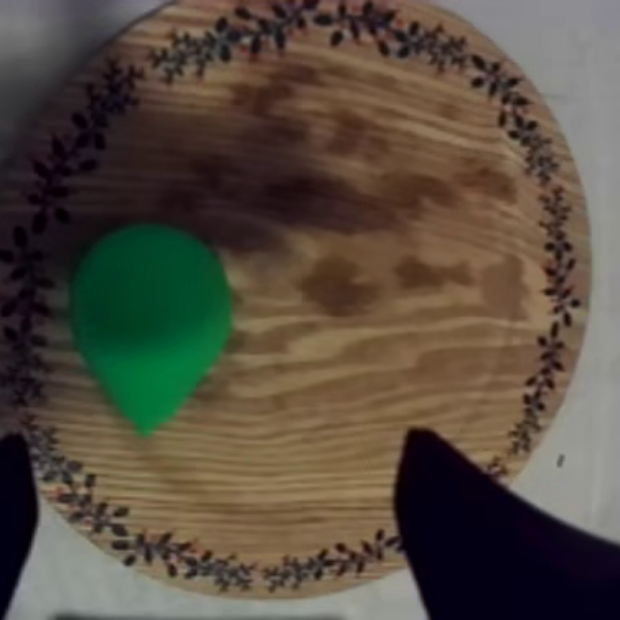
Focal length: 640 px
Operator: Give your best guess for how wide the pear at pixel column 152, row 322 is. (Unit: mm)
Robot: Just about 61 millimetres.
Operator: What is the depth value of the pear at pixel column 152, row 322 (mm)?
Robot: The camera is 220 millimetres from the pear at pixel column 152, row 322.
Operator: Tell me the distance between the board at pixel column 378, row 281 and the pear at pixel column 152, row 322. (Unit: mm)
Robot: Estimated: 120 millimetres.
